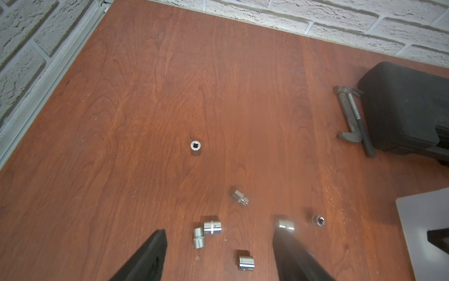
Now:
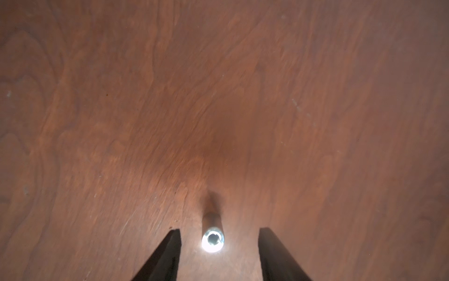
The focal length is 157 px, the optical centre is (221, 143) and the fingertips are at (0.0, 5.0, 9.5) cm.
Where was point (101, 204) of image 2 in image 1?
[139, 154]
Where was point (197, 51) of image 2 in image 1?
[173, 88]
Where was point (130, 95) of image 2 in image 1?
[148, 108]
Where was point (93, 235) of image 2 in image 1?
[136, 170]
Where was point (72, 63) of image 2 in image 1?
[122, 102]
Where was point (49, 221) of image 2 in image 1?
[113, 168]
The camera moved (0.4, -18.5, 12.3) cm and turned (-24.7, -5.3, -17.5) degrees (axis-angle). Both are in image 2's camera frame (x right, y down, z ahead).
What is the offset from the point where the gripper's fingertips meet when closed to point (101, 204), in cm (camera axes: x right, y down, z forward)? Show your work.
Same point in image 1: (139, 154)
Lens distortion: small
Corrected for the turn = (139, 154) rotated by (24.7, 5.3, 17.5) degrees = (161, 60)
Parallax in y = 60 − 204 = -144 px
Pixels from centre = 60 − 143 = -83 px
Depth = (focal length × move down − pixels from centre × move ahead) / parallax = (157 × (-18.5) − (-83) × 12.3) / (-144) = (-2904.5 − (-1020.9)) / (-144) = -1883.6 / (-144) = 13.1 cm
Right of the camera ≈ -10.1 cm
Down from the camera ≈ 4.7 cm
Offset = (right, down, depth) − fingertips = (-10.1, 4.7, 13.1) − (0.0, 5.0, 9.5) = (-10.1, -0.3, 3.6) cm
Between the fingers? no
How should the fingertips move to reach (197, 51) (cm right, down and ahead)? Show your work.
Same point in image 1: (173, 88)
Lens distortion: small
Corrected for the turn = (173, 88) rotated by (24.7, 5.3, 17.5) degrees = (212, -20)
Parallax in y = -20 − 51 = -71 px
Pixels from centre = -20 − 143 = -163 px
Depth = (focal length × move down − pixels from centre × move ahead) / parallax = (157 × (-18.5) − (-163) × 12.3) / (-71) = (-2904.5 − (-2004.9)) / (-71) = -899.6 / (-71) = 12.7 cm
Right of the camera ≈ -1.9 cm
Down from the camera ≈ -7.0 cm
Offset = (right, down, depth) − fingertips = (-1.9, -7.0, 12.7) − (0.0, 5.0, 9.5) = (-1.9, -12.0, 3.2) cm
Between the fingers? no
